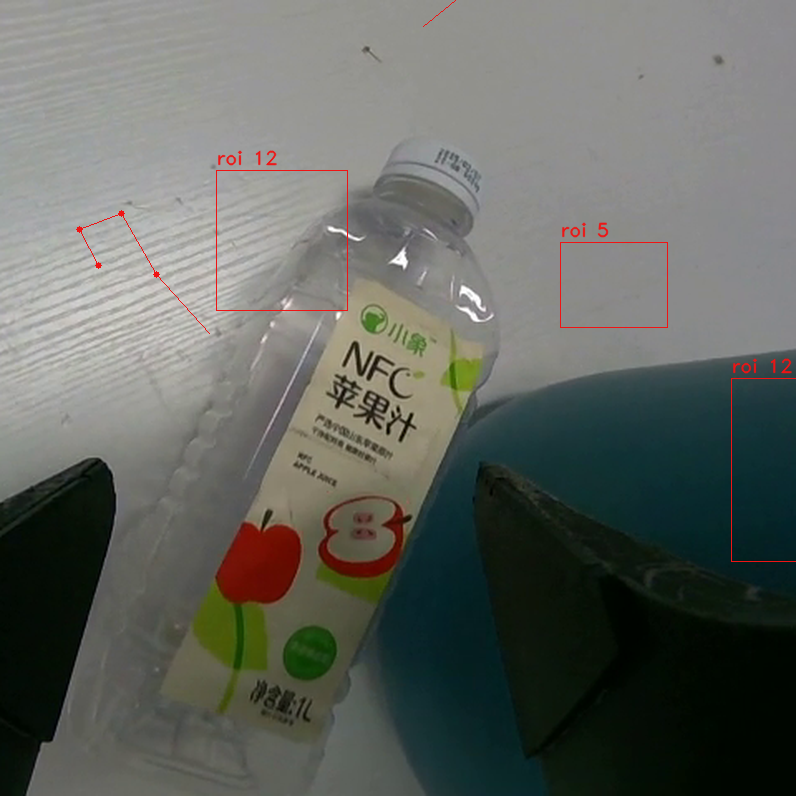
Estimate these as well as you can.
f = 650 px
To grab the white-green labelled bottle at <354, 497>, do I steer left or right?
right

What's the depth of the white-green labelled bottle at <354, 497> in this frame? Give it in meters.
0.195 meters

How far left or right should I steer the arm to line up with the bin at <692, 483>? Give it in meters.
right by 0.086 meters

